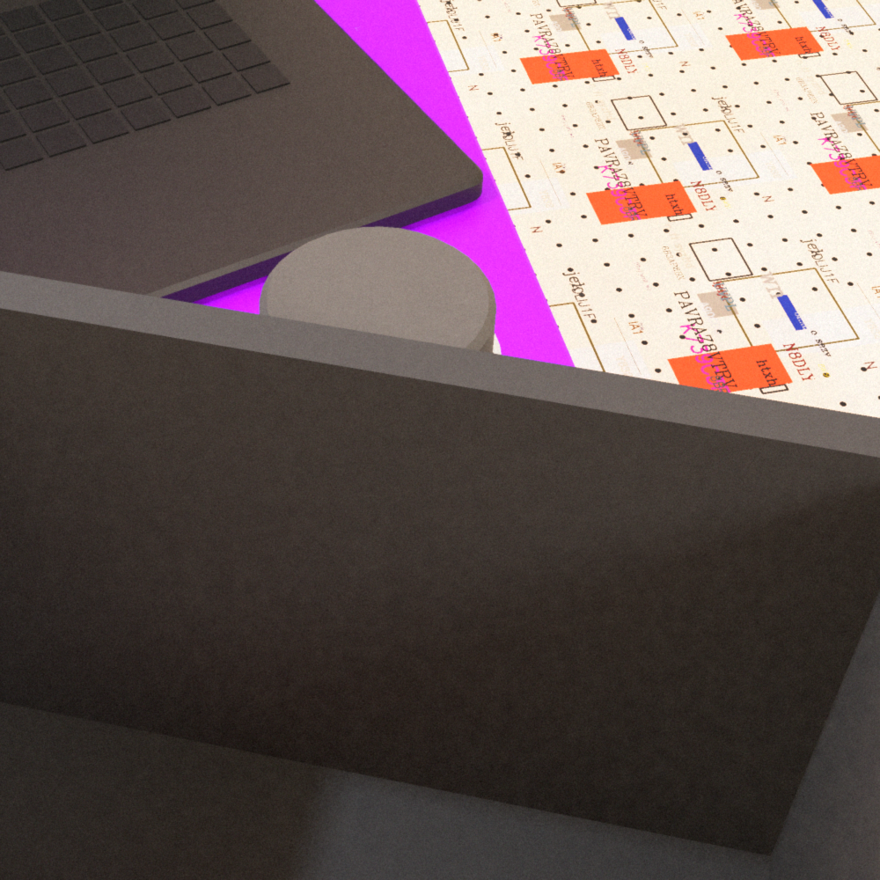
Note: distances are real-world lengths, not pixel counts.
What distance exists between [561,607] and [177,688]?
0.125 metres

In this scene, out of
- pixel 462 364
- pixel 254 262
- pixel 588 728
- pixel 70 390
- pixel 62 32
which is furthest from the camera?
pixel 62 32

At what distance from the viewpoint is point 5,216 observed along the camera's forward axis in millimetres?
598

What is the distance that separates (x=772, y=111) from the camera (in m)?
1.761

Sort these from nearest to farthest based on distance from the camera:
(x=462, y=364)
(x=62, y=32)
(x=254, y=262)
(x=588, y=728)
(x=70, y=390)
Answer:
(x=462, y=364)
(x=70, y=390)
(x=588, y=728)
(x=254, y=262)
(x=62, y=32)

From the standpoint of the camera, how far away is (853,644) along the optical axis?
0.354 m

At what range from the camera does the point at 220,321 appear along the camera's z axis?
0.329 metres

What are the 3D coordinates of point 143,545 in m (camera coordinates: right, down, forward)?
(-0.075, 0.027, 0.383)

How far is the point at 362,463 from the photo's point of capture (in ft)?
1.125

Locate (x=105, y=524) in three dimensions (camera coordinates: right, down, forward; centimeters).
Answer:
(-8.4, 2.1, 38.0)

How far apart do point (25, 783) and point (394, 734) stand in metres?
0.109

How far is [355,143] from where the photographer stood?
639 mm

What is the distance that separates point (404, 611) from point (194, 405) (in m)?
0.080

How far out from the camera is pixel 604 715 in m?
0.397

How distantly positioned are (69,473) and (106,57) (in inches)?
14.19

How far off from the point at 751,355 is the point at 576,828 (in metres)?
1.098

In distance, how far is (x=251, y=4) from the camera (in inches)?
27.88

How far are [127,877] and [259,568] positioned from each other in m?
0.106

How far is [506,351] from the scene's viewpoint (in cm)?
57.4

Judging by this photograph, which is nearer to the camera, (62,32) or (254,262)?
(254,262)

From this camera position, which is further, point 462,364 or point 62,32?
point 62,32

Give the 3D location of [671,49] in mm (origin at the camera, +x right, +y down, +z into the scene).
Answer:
(281, -474, 1841)
